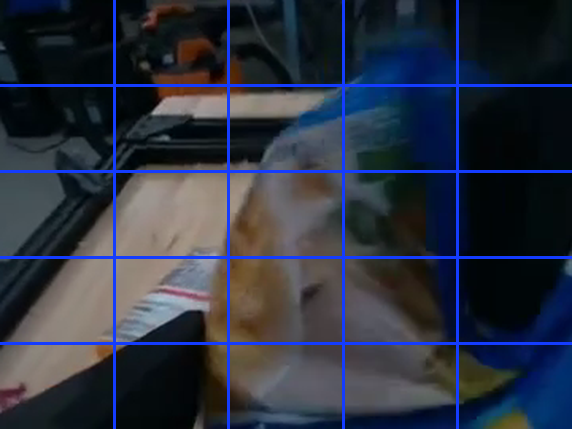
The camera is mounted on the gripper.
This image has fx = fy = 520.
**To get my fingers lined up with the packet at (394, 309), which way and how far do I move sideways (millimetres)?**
5 mm to the right, approximately.

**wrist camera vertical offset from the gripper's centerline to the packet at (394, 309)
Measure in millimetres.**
You need 17 mm up.

